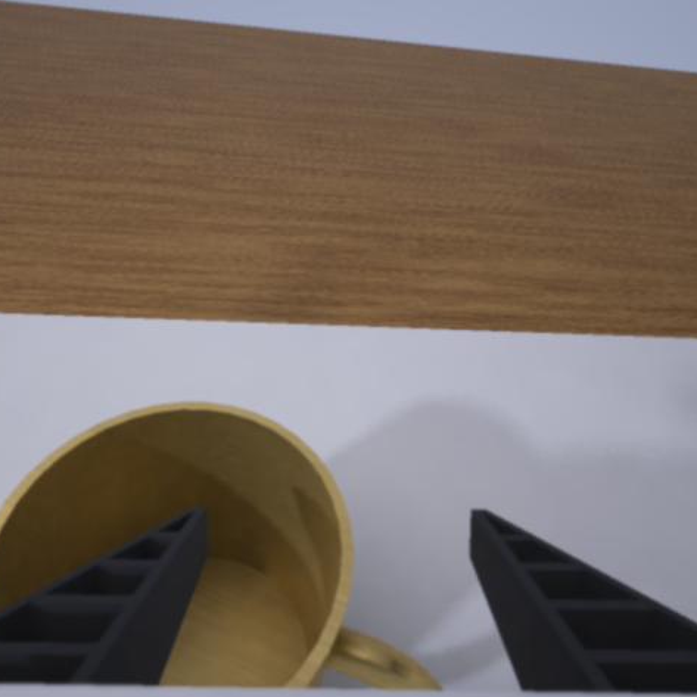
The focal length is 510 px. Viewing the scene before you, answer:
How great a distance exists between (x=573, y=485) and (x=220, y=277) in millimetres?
1327

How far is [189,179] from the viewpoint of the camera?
1894mm

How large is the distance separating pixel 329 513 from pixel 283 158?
2.180 m

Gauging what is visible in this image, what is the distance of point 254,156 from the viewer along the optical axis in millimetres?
2105

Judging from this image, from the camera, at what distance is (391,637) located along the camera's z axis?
21.5 cm

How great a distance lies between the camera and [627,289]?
1726 mm

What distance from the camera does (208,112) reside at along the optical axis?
94.39 inches

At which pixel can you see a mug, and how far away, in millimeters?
(251, 544), 208 millimeters

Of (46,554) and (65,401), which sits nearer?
(46,554)

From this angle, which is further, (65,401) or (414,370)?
(414,370)

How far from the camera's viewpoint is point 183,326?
0.332 m

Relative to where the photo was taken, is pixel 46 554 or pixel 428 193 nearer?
pixel 46 554

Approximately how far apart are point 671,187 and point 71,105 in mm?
2796

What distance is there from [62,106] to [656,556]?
8.956 feet

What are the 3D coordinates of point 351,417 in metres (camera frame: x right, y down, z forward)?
(0.002, 0.040, 0.296)

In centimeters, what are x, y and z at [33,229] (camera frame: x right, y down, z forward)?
(-98.1, -37.1, 153.1)

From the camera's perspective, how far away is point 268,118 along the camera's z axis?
243.7cm

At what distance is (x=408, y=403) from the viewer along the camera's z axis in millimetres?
311
